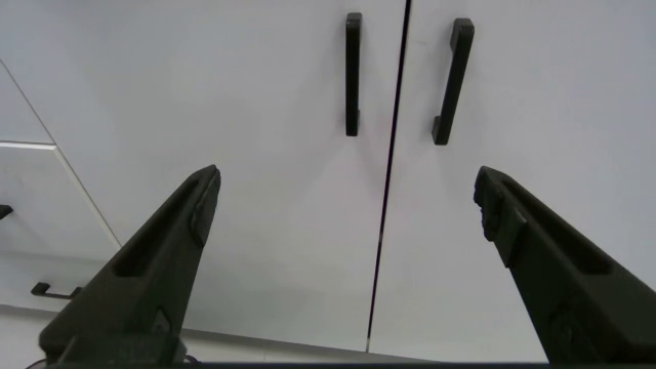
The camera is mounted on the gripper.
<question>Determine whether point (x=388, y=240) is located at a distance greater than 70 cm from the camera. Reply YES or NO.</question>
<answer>NO</answer>
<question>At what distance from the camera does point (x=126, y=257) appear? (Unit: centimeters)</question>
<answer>Point (x=126, y=257) sits about 7.9 cm away.</answer>
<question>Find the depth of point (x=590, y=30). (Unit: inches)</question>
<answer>Roughly 9.8 in from the viewpoint.</answer>
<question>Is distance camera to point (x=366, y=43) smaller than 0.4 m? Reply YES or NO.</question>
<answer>YES</answer>
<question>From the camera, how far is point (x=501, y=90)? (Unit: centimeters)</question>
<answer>28.6 cm or so.</answer>
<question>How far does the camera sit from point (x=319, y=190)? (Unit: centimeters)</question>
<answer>Around 38.7 cm.</answer>
